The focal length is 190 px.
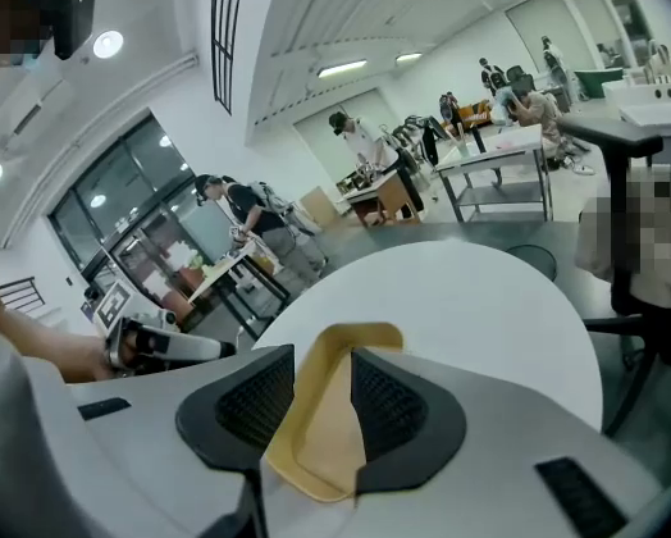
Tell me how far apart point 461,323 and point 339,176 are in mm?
4844

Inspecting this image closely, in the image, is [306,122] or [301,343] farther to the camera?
[306,122]

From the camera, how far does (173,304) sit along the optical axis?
334.2 cm

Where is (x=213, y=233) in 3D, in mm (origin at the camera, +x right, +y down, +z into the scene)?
(-2558, -711, 3554)

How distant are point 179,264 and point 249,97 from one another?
3387mm

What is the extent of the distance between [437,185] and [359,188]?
1.648m

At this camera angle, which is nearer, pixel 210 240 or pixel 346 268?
pixel 346 268

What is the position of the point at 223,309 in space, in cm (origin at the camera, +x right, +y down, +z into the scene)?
(-222.1, 84.2, 349.1)

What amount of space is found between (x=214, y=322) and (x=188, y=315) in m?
0.893

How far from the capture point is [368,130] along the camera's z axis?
1.733m

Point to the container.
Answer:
[343, 364]

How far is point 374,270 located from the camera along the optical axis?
1.212ft

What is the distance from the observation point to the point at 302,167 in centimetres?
394.3

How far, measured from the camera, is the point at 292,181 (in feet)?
12.802

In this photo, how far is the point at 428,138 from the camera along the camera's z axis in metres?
2.743

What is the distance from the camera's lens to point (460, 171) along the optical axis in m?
1.084

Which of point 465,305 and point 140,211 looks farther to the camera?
point 140,211

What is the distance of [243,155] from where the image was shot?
3329 millimetres
